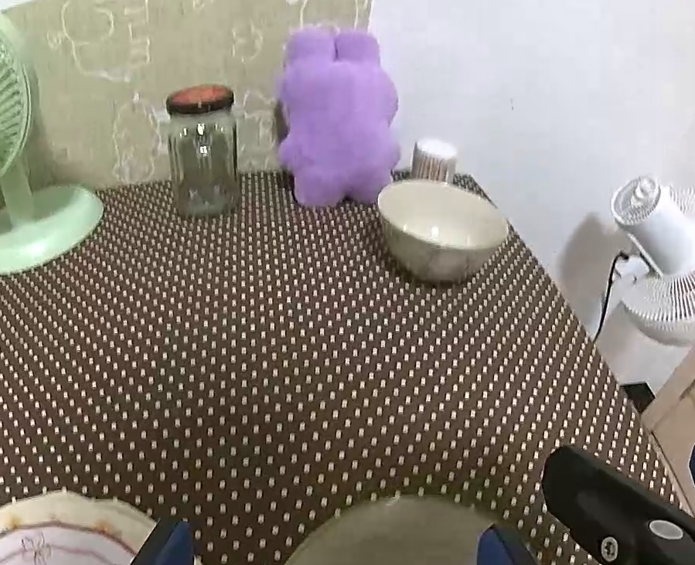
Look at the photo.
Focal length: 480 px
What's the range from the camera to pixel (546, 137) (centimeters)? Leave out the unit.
69.0
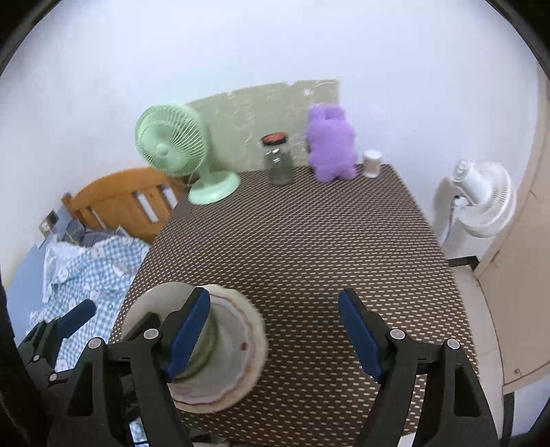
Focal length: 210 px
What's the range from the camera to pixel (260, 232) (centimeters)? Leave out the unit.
47.4
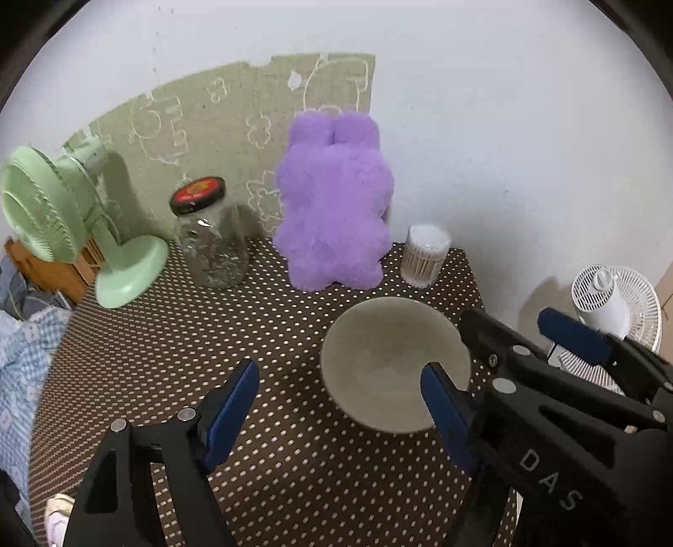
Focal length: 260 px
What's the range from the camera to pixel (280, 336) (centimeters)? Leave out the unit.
29.2
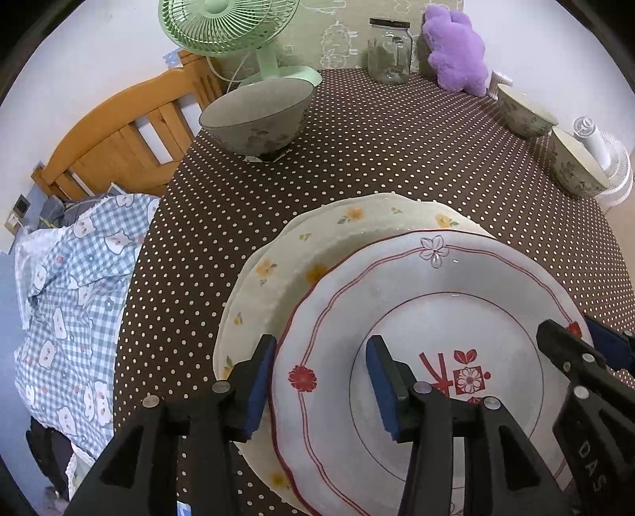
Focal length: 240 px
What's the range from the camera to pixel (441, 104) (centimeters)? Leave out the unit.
30.0
